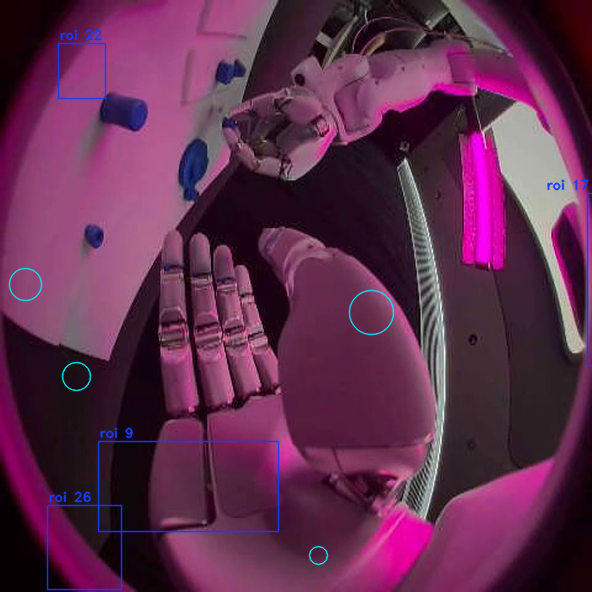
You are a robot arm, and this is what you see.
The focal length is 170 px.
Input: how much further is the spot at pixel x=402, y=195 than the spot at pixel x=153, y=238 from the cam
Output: 6.4 feet
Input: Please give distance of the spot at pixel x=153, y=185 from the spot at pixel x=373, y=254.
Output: 5.1 feet
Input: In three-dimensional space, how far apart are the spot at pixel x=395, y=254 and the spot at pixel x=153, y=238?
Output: 6.4 feet
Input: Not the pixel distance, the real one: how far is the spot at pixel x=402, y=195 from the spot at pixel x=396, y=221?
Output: 2.6 feet
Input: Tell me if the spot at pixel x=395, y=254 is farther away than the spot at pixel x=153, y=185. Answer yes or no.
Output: yes
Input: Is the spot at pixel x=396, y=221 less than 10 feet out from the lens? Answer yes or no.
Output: yes
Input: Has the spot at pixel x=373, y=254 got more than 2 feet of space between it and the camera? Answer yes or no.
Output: yes
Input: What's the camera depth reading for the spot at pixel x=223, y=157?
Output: 1.0 feet
